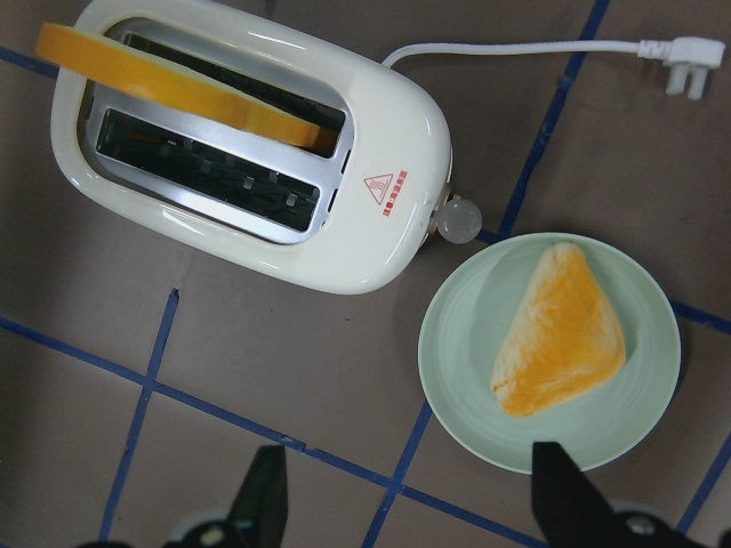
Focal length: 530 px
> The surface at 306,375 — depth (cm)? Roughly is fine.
It's 47 cm away.
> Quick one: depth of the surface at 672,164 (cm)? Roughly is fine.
Its depth is about 40 cm.
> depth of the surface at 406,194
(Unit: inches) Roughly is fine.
It's 11 in away.
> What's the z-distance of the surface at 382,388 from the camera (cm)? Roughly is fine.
About 46 cm.
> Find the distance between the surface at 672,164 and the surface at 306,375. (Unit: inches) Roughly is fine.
roughly 13 in
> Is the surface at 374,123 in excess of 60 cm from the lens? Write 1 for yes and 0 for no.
0
